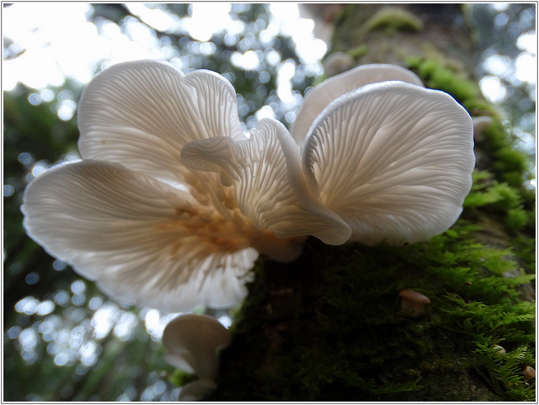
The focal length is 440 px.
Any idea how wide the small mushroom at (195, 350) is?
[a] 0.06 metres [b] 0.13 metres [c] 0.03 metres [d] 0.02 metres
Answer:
[c] 0.03 metres
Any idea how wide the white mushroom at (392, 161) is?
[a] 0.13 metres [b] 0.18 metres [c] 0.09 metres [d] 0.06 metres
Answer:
[d] 0.06 metres
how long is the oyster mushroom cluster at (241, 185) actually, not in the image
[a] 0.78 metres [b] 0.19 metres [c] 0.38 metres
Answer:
[b] 0.19 metres
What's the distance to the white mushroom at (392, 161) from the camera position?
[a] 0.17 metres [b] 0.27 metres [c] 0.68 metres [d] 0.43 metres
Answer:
[a] 0.17 metres
